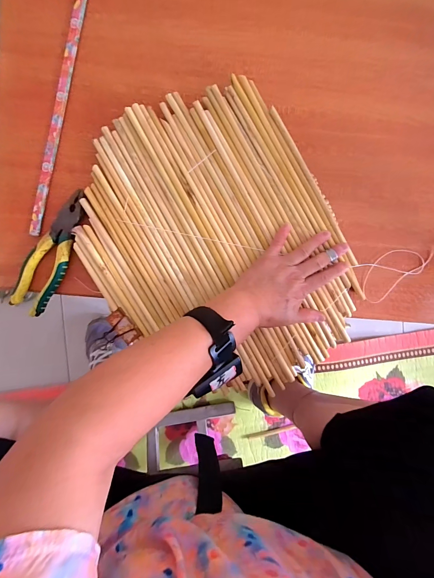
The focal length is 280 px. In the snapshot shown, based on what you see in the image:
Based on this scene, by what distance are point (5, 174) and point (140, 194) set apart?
197 millimetres

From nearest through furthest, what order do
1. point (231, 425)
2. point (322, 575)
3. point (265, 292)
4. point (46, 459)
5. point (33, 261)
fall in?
point (46, 459)
point (322, 575)
point (265, 292)
point (33, 261)
point (231, 425)

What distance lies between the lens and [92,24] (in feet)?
1.226

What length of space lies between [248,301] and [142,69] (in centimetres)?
36.2

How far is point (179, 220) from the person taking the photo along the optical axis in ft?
1.283

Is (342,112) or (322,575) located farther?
(342,112)

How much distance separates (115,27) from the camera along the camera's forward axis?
0.375 metres

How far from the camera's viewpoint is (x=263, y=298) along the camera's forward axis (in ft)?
1.166

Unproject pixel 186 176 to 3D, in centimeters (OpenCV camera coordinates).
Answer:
(-4.2, -15.6, 38.1)

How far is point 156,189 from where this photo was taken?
1.265 feet

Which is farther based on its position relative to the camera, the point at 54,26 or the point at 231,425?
the point at 231,425

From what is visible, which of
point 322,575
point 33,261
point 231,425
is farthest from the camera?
point 231,425

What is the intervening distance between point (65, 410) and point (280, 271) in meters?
0.274

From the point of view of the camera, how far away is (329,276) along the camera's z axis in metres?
0.383

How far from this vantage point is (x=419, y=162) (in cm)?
39.7

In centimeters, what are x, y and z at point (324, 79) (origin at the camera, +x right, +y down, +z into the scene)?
(15.7, -30.5, 38.2)

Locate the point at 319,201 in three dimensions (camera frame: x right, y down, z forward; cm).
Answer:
(14.7, -12.6, 38.7)

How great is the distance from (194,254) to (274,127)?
207 millimetres

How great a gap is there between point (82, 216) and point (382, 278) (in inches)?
17.83

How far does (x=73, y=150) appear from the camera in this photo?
0.401m

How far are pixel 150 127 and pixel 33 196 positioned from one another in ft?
0.660

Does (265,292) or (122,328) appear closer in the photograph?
(265,292)

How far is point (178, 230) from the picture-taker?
1.288 ft
